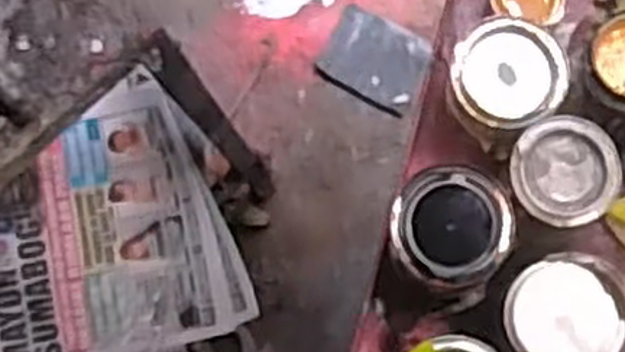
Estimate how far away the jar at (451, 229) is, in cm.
63.1
